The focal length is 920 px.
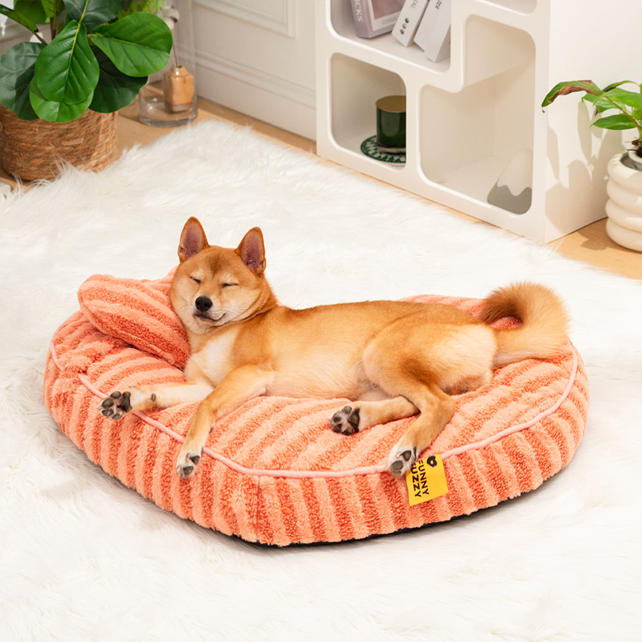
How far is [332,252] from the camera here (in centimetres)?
278

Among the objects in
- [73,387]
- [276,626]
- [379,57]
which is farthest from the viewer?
[379,57]

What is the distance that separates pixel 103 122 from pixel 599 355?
194 centimetres

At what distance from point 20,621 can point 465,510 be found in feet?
2.62

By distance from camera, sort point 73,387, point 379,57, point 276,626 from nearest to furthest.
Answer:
point 276,626
point 73,387
point 379,57

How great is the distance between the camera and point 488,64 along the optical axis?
113 inches

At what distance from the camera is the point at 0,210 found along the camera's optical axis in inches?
117

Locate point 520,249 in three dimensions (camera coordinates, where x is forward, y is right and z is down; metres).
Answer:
(2.76, 0.60, -0.21)

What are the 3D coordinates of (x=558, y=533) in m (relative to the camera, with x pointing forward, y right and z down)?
(1.68, 0.43, 0.39)

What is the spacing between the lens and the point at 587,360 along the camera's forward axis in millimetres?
2221

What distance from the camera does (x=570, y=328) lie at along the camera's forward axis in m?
2.16

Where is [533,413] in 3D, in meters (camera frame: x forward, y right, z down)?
(1.74, 0.40, 0.18)

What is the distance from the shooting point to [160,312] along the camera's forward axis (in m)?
1.99

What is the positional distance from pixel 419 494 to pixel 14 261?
1.62 meters

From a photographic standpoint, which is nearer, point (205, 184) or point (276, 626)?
point (276, 626)

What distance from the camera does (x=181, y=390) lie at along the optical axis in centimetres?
183

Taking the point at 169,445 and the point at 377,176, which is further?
the point at 377,176

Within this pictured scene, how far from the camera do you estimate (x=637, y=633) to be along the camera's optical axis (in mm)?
1467

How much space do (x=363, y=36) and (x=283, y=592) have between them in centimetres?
215

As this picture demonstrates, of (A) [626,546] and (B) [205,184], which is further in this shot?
(B) [205,184]

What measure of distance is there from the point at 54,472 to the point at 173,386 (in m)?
0.33

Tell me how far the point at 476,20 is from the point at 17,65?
1430mm

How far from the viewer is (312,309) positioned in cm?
192
